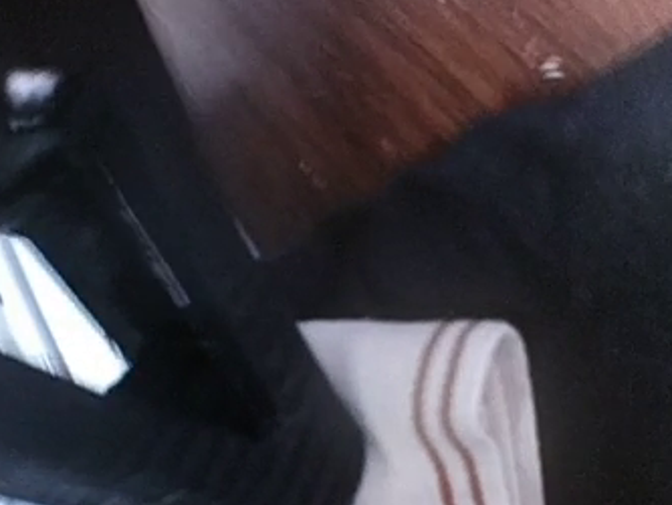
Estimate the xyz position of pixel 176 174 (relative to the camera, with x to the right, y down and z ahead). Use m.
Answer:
(-0.018, -0.009, 0.075)

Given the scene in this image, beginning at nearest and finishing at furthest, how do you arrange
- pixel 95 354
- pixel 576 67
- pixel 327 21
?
pixel 576 67, pixel 327 21, pixel 95 354

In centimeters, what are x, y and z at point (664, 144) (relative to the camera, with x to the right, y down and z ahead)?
(4.2, -1.4, 8.1)

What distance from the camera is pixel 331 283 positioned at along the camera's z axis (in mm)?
114

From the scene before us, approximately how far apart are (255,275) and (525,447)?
0.143 ft

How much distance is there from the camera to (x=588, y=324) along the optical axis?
8.8 centimetres

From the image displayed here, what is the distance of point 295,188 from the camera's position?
118 millimetres

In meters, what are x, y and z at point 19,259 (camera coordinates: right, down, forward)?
(-0.089, 0.001, 0.180)

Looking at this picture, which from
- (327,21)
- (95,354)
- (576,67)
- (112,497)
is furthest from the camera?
(95,354)

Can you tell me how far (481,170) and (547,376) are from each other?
0.100 feet

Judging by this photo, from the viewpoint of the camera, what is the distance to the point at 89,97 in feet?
0.228

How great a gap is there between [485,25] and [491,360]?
0.048 metres

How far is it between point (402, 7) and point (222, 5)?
41mm

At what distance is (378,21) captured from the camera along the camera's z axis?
0.347 feet

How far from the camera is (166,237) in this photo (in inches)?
3.00

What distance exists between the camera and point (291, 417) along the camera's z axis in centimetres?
8.1

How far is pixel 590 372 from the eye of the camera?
0.088m

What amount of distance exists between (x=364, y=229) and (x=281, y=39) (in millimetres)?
38

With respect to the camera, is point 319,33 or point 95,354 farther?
point 95,354

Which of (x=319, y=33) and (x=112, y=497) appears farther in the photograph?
(x=319, y=33)

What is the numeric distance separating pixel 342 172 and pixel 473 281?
2.9 centimetres

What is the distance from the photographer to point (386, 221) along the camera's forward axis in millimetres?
107
